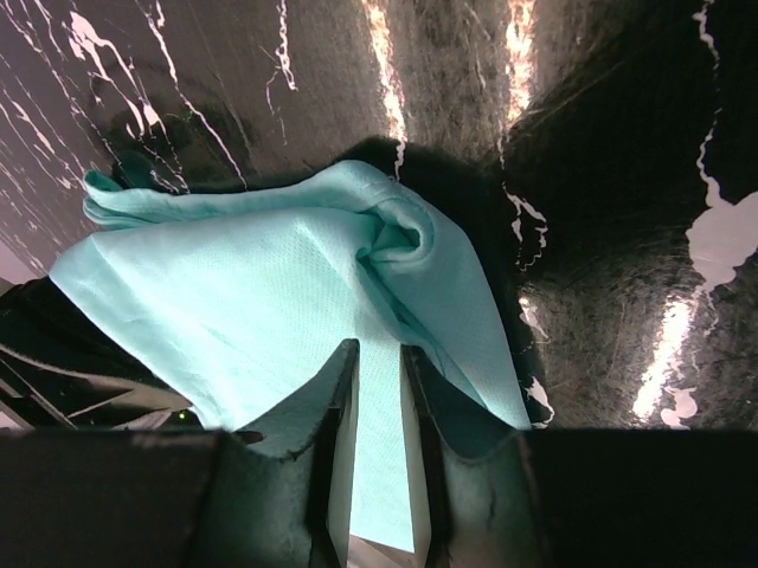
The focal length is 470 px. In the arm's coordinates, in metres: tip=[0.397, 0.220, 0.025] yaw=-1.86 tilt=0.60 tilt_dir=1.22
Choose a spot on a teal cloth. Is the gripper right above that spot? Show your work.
Teal cloth: at (232, 292)
Where the gripper would land: (378, 349)
Error right in the image ≈ -0.064 m
Error up in the image ≈ -0.007 m, after correcting for the viewing angle (in raw pixels, the point is above the landing spot)
Image right, in the arm's axes = (cos(yaw), sin(yaw)) = (cos(-1.86), sin(-1.86)) = (-0.285, -0.958)
Image up, in the arm's axes = (-sin(yaw), cos(yaw)) = (0.958, -0.285)
Move = error right × image right + error up × image up = -0.064 × (-0.285, -0.958) + (-0.007) × (0.958, -0.285) = (0.012, 0.063) m
Target = tip + move = (0.397, 0.220) + (0.012, 0.063) = (0.409, 0.283) m
Distance to move = √(0.012² + 0.063²) = 0.064 m
Lined up (within 0.02 m)? 0.064 ≥ 0.02, so no
